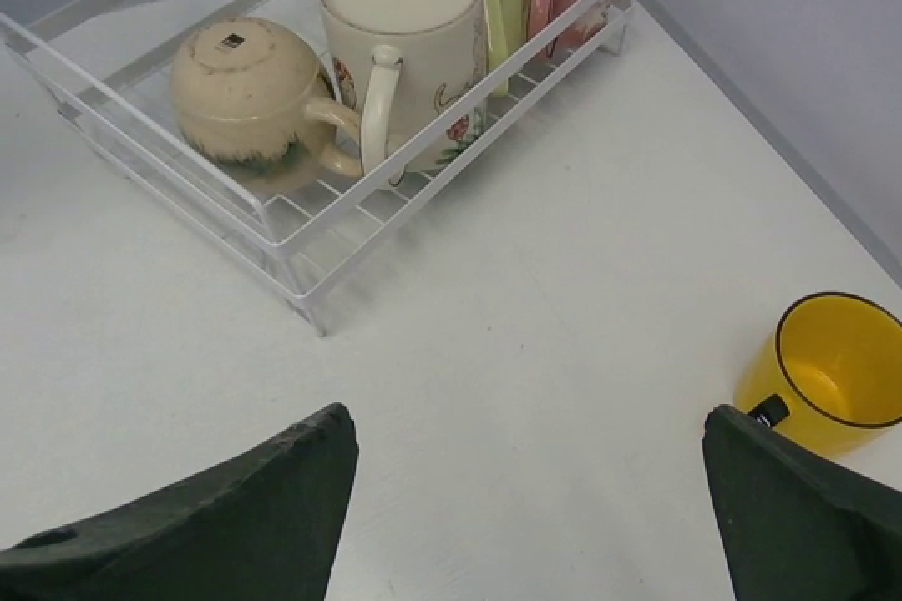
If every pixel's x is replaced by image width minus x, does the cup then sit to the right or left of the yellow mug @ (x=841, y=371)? right
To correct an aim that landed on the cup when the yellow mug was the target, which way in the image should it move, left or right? right
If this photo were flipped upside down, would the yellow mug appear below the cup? no
